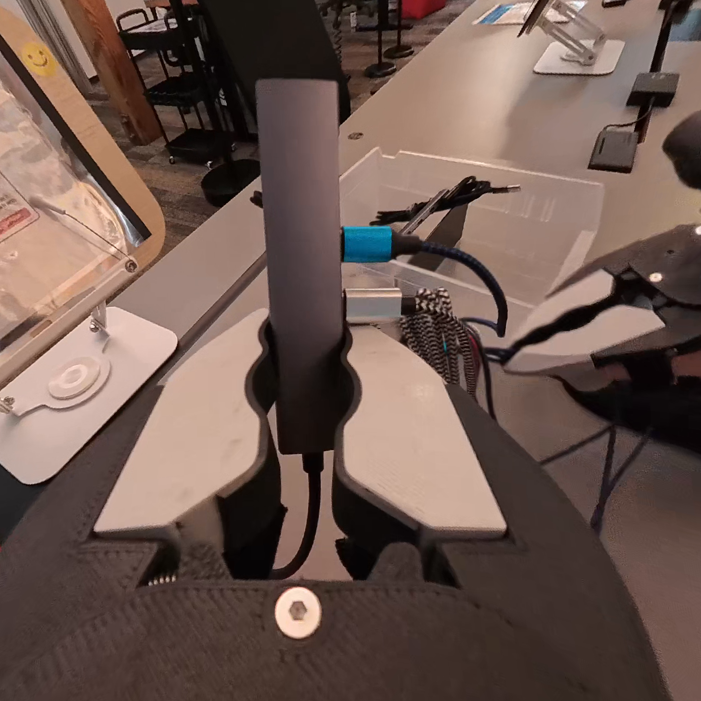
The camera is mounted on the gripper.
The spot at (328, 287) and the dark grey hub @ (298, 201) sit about 2.5 cm from each other.
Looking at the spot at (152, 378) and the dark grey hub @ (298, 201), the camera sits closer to the dark grey hub @ (298, 201).
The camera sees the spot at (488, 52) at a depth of 111.3 cm.
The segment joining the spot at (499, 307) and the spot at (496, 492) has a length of 20.0 cm.
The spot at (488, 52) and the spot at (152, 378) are 125.4 cm apart.
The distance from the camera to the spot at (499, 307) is 25.4 cm.
